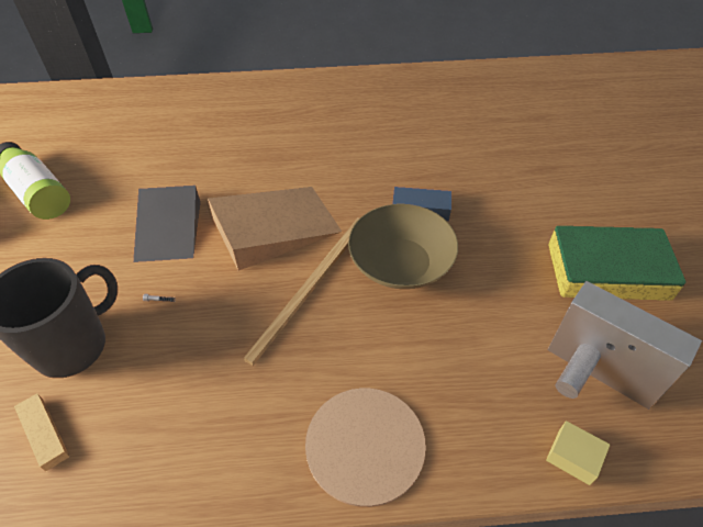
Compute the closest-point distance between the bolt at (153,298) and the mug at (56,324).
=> 2.8 cm
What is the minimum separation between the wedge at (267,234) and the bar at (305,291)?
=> 0.7 cm
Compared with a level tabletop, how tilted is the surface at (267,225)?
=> 16°
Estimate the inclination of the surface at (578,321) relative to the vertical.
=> 0°
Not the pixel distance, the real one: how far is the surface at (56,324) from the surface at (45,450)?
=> 10.5 cm
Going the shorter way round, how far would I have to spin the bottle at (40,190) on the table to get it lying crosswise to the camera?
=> 47°
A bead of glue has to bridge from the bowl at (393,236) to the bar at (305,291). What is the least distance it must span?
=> 1.9 cm
